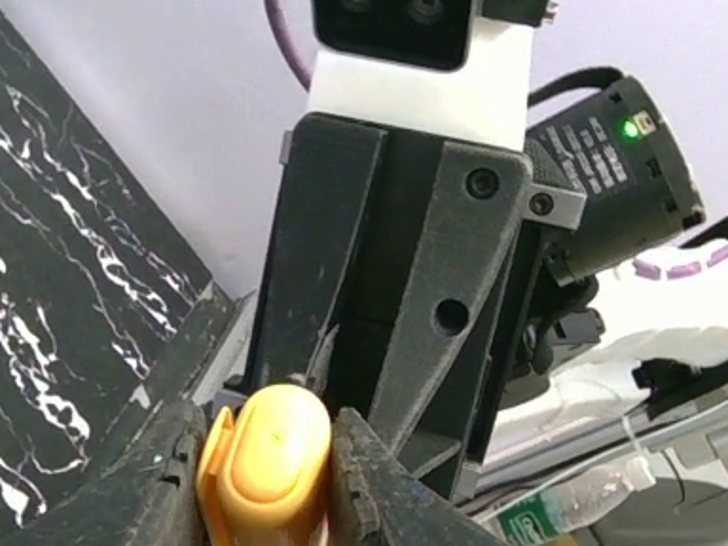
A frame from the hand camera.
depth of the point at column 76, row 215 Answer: Somewhere near 63.6 cm.
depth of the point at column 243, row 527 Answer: Somewhere near 11.3 cm.
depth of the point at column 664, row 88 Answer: Somewhere near 68.6 cm.
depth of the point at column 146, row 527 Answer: Somewhere near 8.4 cm.
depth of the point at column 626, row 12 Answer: Somewhere near 66.7 cm.
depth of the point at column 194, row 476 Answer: Somewhere near 11.6 cm.
